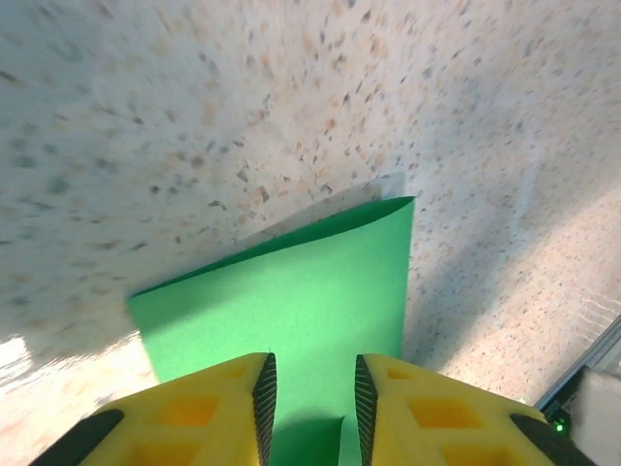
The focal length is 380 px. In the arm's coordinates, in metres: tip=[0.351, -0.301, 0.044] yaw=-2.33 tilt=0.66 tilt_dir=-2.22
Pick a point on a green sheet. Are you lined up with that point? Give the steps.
Green sheet: pixel (313, 296)
Spot straight below the gripper: (255, 313)
Offset right in the image ≈ 0.021 m
Offset up in the image ≈ -0.002 m
Image right, in the arm's axes = (cos(yaw), sin(yaw)) = (cos(-2.33), sin(-2.33)) = (-0.688, -0.725)
Image up, in the arm's axes = (-sin(yaw), cos(yaw)) = (0.725, -0.688)
Move = offset right × image right + offset up × image up = 0.021 × (-0.688, -0.725) + (-0.002) × (0.725, -0.688) = (-0.016, -0.014) m
New position = tip + move = (0.351, -0.301) + (-0.016, -0.014) = (0.335, -0.315) m
Length of the move = √((-0.016)² + (-0.014)²) = 0.021 m
Lined up (within 0.02 m)? 0.021 ≥ 0.02, so no
